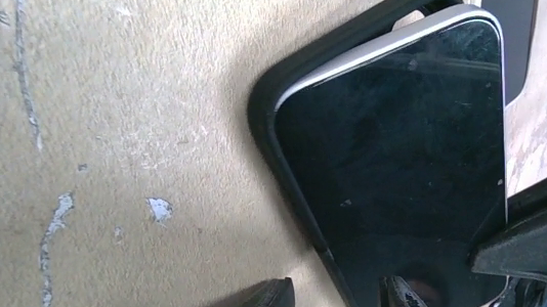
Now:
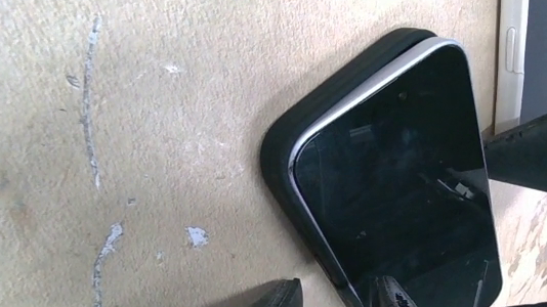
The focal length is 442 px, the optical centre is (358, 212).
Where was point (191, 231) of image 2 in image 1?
[152, 203]
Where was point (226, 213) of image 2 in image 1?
[191, 182]
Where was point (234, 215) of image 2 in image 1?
[199, 184]
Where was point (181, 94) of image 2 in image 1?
[135, 42]
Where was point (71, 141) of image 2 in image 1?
[3, 93]
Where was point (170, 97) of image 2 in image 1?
[122, 45]
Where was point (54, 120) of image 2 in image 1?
out of view
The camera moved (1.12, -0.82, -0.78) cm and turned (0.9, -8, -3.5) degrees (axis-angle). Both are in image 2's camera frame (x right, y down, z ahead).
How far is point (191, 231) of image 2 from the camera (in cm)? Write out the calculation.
In image 1: (152, 203)
Lens distortion: small
Without the rotation = (152, 203) rotated by (-0.9, 8, 3.5) degrees = (224, 200)
Disparity in x = 224 - 191 = 33 px
Pixels from centre = 224 - 358 = -134 px
Depth = (focal length * move right - pixels from centre * move ahead) / disparity = (442 * 1.12 - (-134) * (-0.78)) / 33 = (495.04 - 104.52) / 33 = 390.52 / 33 = 11.8 cm
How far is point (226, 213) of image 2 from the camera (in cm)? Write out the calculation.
In image 1: (191, 182)
Lens distortion: small
Without the rotation = (191, 182) rotated by (-0.9, 8, 3.5) degrees = (260, 182)
Disparity in x = 260 - 226 = 34 px
Pixels from centre = 260 - 358 = -98 px
Depth = (focal length * move right - pixels from centre * move ahead) / disparity = (442 * 1.12 - (-98) * (-0.78)) / 34 = (495.04 - 76.44) / 34 = 418.6 / 34 = 12.3 cm
